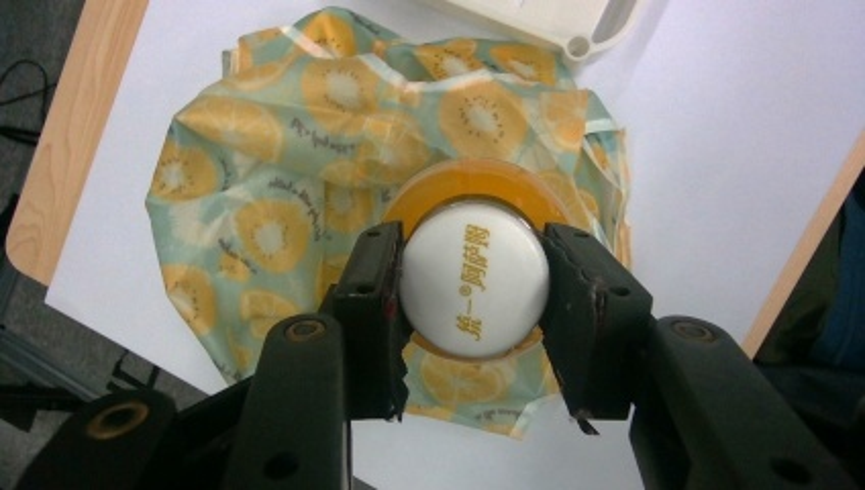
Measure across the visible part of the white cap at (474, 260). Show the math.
Physical size ≈ 3.3 cm
Endpoints: (474, 203), (474, 356)
Size in the image = 356 − 203 = 153 px
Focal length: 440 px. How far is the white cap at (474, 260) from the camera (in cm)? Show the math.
Depth = focal length × physical size ÷ size in the image = 440 × 3.3 ÷ 153 = 9.5 cm
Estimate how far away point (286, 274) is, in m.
0.277
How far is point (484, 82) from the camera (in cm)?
23.7
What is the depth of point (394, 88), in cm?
23.6
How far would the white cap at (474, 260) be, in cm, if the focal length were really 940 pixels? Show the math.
Depth = focal length × physical size ÷ size in the image = 940 × 3.3 ÷ 153 = 20.3 cm
